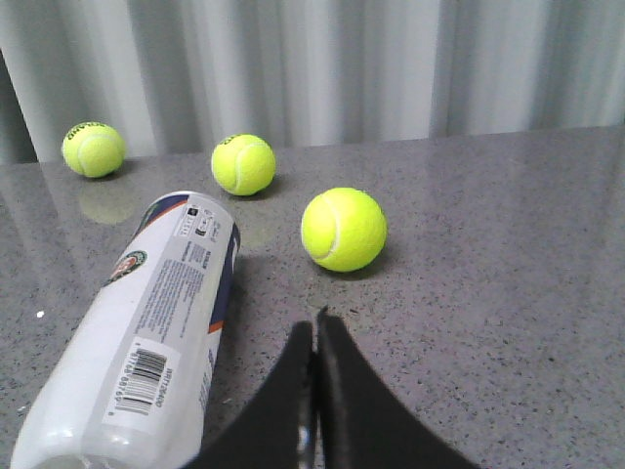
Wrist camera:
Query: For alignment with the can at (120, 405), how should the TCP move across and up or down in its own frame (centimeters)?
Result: Left 7.9 centimeters, down 6.6 centimeters
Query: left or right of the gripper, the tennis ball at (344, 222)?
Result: Right
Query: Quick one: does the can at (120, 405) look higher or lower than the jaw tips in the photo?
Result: Lower
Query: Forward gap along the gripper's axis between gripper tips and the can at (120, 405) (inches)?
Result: 2.3 inches
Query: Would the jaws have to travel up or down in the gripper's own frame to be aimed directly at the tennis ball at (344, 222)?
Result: Down
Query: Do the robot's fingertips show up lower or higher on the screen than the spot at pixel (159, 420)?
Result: Higher
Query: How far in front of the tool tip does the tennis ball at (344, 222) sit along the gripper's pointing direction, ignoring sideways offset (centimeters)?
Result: 23.3 centimeters
